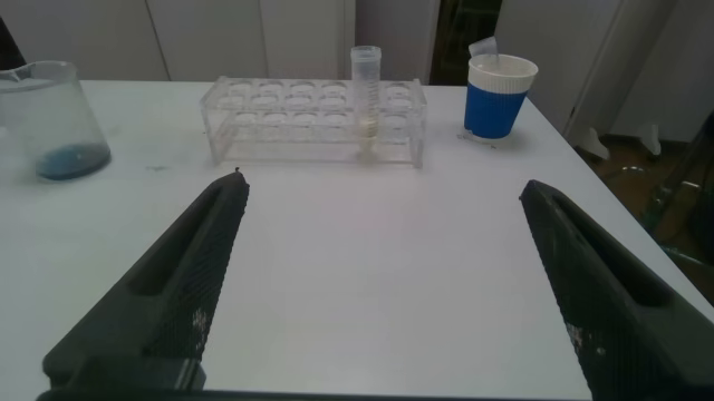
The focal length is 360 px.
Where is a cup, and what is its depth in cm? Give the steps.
Location: (502, 74)
Edges: (497, 139), (504, 55)
Apparent size = √((504 − 497)² + (139 − 55)²) = 84 px
Actual size ≈ 10.1 cm
Distance from the camera = focal length × actual size ÷ apparent size = 360 × 10.1 ÷ 84 = 43.3 cm
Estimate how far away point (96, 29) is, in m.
1.196
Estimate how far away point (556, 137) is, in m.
0.473
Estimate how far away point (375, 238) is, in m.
0.326
